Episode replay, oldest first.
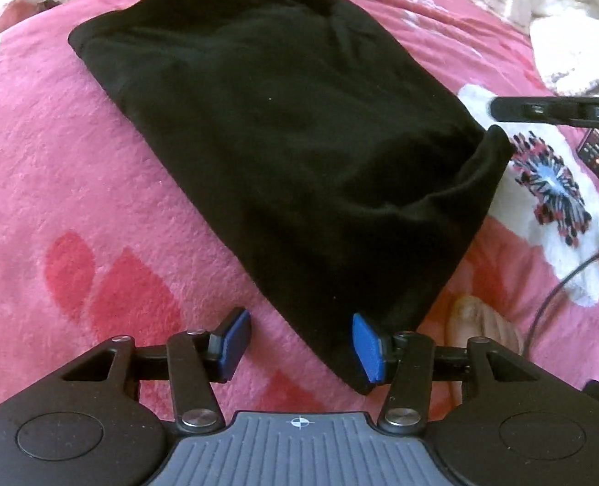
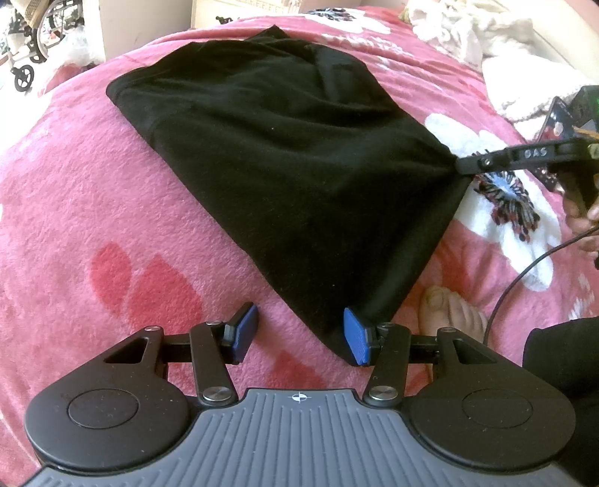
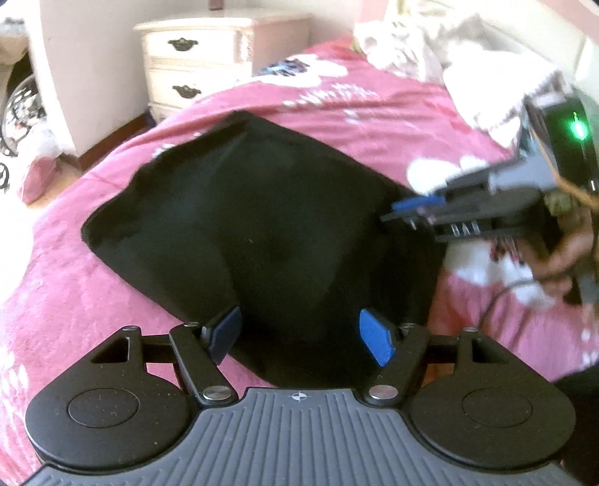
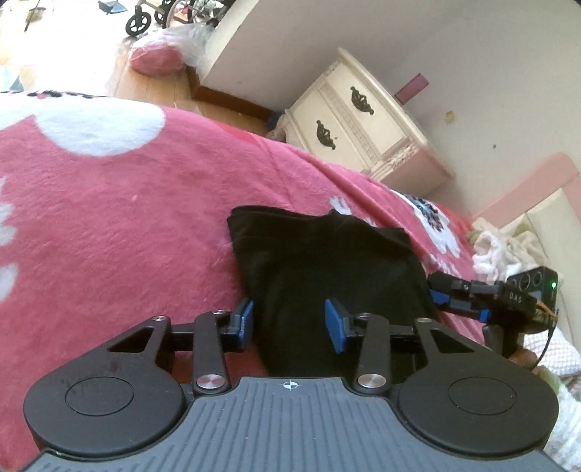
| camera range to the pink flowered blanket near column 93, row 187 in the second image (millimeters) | 148 |
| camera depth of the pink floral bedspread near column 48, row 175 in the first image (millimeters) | 143 |
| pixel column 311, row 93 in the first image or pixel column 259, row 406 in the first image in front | pixel column 259, row 406 in the first image |
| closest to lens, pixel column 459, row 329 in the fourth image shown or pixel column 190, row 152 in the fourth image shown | pixel column 190, row 152 in the fourth image shown |
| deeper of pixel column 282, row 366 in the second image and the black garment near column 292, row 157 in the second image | black garment near column 292, row 157 in the second image |
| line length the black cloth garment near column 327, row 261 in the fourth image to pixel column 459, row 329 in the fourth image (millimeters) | 280 |
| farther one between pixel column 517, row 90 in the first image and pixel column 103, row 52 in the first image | pixel column 517, row 90 in the first image |
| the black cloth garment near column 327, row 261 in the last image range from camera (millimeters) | 184 |
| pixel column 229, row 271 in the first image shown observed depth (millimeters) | 156 |
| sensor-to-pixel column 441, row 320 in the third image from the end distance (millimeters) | 181 |
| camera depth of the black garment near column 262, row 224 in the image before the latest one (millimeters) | 209 |
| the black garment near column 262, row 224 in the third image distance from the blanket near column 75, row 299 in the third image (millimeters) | 162 |
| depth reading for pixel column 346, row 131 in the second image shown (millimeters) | 206 |
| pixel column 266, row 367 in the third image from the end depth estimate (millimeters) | 138 |
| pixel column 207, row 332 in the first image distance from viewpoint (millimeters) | 109 |
